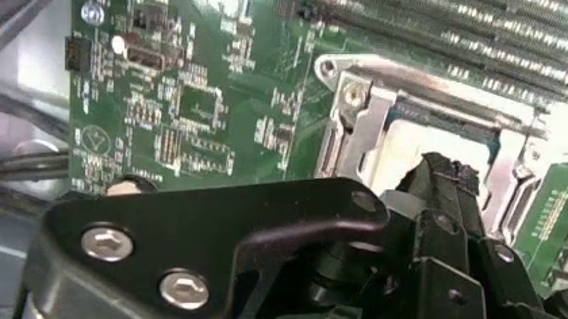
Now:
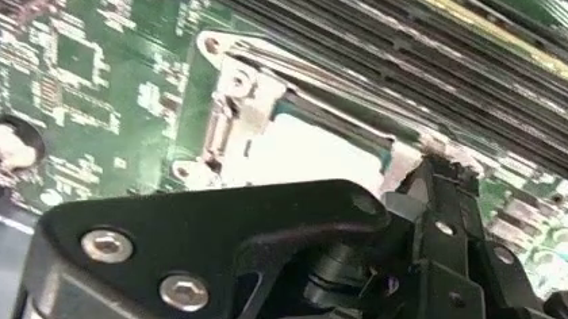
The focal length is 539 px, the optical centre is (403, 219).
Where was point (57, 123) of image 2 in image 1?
[174, 174]
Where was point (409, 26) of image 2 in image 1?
[503, 20]
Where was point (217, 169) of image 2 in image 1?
hidden
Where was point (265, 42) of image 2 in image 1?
[375, 58]
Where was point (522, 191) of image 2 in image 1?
out of view
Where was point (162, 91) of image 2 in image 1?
[277, 122]
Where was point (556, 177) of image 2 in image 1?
out of view
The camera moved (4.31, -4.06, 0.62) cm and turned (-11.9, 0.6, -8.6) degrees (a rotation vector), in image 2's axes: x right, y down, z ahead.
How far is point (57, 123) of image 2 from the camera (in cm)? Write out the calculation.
Match in image 1: (174, 174)
Lens distortion: small
Corrected for the turn = (174, 174) rotated by (11.9, -0.6, 8.6) degrees = (175, 21)
Disparity in x = 175 − 57 = 118 px
Pixels from centre = 175 − 403 = -228 px
Depth = (focal length × move right − pixels from centre × move ahead) ÷ disparity = (539 × 4.31 − (-228) × 0.62) ÷ 118 = (2323.09 − (-141.36)) ÷ 118 = 2464.45 ÷ 118 = 20.9 cm
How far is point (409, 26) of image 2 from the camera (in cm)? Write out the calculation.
Match in image 1: (503, 20)
Lens distortion: small
Corrected for the turn = (503, 20) rotated by (11.9, -0.6, 8.6) degrees = (548, -99)
Disparity in x = 548 − 409 = 139 px
Pixels from centre = 548 − 403 = 145 px
Depth = (focal length × move right − pixels from centre × move ahead) ÷ disparity = (539 × 4.31 − 145 × 0.62) ÷ 139 = (2323.09 − 89.9) ÷ 139 = 2233.19 ÷ 139 = 16.1 cm
